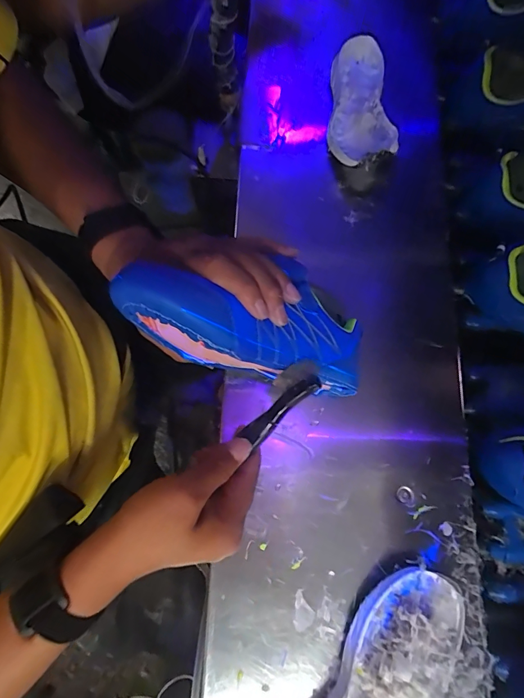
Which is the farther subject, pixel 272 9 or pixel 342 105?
pixel 272 9

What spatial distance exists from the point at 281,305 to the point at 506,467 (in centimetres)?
26.7

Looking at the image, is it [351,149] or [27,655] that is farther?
[351,149]

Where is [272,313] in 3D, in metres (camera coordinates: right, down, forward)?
(0.007, -0.026, 0.279)

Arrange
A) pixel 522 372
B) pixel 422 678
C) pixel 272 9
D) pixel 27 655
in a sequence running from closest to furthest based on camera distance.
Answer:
pixel 27 655
pixel 422 678
pixel 522 372
pixel 272 9

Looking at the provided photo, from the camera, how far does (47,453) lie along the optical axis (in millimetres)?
306

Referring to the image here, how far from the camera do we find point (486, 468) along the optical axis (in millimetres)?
387

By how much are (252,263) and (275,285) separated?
0.88 inches

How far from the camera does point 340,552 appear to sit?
35.3 cm

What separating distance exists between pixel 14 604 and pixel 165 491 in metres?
0.119

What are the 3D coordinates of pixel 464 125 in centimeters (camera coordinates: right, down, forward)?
(27.4, -30.4, 52.4)

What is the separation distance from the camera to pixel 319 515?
0.363 metres

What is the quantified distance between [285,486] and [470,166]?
456 mm

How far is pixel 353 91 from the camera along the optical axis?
46.3 centimetres

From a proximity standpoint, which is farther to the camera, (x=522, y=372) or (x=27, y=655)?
(x=522, y=372)

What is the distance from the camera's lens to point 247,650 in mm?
332

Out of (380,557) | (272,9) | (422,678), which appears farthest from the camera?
(272,9)

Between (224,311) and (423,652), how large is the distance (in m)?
0.298

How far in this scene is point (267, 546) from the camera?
355 millimetres

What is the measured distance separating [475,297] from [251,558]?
0.367m

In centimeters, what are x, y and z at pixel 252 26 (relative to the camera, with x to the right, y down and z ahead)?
(-1.3, -45.6, 54.7)

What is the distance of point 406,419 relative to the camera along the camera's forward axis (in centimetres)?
65.4

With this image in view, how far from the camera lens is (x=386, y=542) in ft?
1.168
